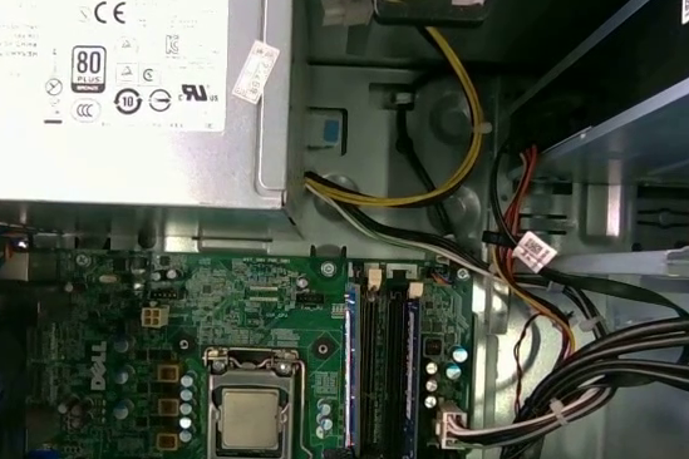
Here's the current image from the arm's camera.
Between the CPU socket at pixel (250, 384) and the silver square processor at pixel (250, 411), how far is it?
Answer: Around 1.4cm
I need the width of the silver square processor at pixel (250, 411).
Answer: Around 3.0cm
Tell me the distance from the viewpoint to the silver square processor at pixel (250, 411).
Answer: Around 26.2cm
